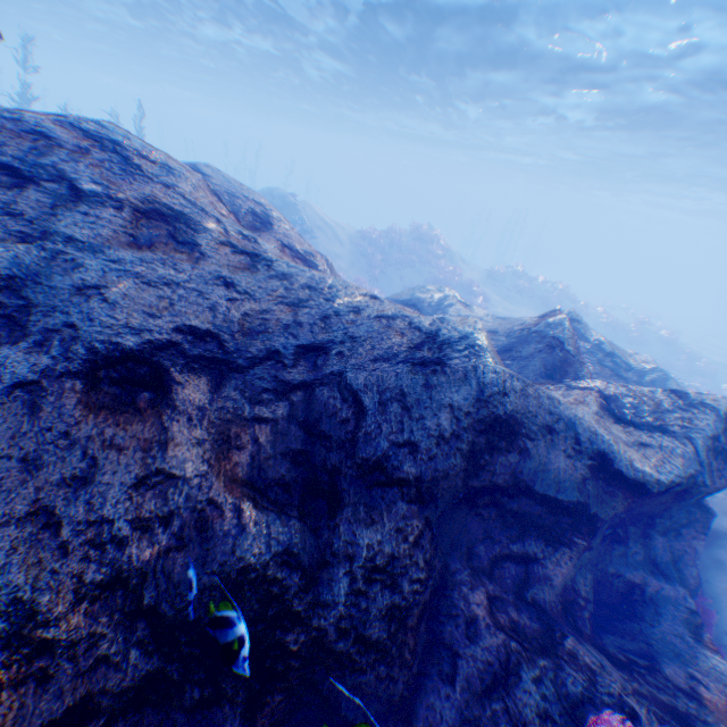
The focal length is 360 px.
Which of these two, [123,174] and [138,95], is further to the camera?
[138,95]

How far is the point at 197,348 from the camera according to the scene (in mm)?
3508

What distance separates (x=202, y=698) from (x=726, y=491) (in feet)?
28.7

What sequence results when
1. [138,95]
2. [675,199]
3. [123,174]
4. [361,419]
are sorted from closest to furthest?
[361,419]
[123,174]
[675,199]
[138,95]

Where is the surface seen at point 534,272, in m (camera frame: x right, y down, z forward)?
(29.41, -15.73, 62.53)

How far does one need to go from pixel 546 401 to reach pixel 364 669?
11.0 feet

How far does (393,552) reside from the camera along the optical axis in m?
3.17

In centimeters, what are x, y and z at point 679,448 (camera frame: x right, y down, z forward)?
(401, 107, 461)

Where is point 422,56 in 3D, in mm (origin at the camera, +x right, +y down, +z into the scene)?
(3103, -16299, 19281)

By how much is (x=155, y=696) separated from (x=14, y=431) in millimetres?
2024

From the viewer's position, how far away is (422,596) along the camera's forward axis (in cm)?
331

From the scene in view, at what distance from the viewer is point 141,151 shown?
444cm

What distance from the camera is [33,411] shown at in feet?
8.52

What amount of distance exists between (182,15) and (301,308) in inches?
1106

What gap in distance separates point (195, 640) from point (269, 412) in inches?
69.9

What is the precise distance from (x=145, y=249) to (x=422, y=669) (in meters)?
4.88

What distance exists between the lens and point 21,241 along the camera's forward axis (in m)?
3.06

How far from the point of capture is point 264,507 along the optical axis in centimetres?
314

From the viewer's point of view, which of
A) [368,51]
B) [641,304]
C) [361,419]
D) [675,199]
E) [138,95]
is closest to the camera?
[361,419]

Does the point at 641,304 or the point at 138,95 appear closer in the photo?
the point at 641,304

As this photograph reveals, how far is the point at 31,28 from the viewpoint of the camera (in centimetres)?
3334

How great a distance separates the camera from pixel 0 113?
12.5ft

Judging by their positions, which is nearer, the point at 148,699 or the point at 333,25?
the point at 148,699
